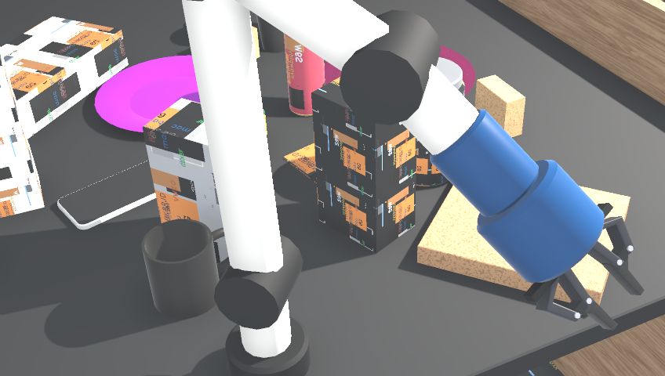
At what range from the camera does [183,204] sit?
949 mm

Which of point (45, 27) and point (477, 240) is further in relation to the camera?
point (45, 27)

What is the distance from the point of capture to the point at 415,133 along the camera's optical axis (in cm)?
64.2

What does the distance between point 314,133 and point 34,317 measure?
36.0cm

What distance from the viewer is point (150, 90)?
129.9 centimetres

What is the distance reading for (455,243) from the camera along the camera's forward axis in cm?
94.7

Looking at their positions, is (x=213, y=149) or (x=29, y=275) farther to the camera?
(x=29, y=275)

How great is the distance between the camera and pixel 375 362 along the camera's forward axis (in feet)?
2.771

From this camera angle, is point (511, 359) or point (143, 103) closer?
point (511, 359)

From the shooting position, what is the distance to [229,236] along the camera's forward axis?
28.84 inches

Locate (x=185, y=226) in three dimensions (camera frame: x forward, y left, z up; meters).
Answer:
(0.920, 0.158, -0.042)

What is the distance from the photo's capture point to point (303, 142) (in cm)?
117.3

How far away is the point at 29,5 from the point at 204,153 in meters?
0.876

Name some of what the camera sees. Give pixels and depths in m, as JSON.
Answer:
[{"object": "box", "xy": [501, 103], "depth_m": 1.133}]

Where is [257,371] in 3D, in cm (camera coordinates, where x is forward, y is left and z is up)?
(79.8, 7.0, -17.1)

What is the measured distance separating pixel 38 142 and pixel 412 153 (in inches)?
21.98

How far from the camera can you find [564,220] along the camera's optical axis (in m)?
0.626

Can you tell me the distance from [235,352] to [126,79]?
0.635 m
